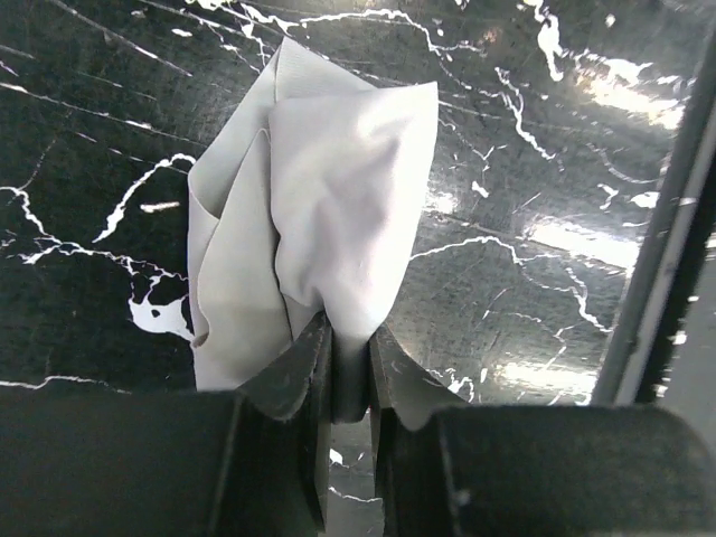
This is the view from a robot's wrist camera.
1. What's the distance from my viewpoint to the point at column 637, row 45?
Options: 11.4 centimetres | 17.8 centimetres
17.8 centimetres
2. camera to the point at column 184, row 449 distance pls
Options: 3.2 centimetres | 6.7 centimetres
3.2 centimetres
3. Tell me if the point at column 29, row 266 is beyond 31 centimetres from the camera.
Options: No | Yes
No
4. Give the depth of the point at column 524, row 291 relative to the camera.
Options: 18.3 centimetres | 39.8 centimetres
18.3 centimetres
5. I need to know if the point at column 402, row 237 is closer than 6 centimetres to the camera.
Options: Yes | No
No
